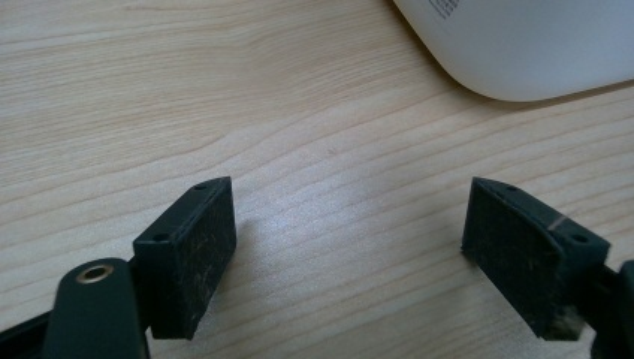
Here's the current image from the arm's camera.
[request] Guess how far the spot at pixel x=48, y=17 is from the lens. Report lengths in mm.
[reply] The depth is 188 millimeters.
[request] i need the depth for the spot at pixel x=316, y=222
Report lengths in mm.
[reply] I'd say 144 millimeters.
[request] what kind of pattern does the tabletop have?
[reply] it has wavy, pale wood grain lines running across it.
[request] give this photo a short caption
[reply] open black gripper over a table
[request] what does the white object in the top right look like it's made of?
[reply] smooth plastic
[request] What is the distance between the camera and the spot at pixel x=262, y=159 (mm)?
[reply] Somewhere near 156 millimeters.
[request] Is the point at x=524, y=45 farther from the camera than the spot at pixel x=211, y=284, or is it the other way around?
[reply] The point at x=524, y=45.
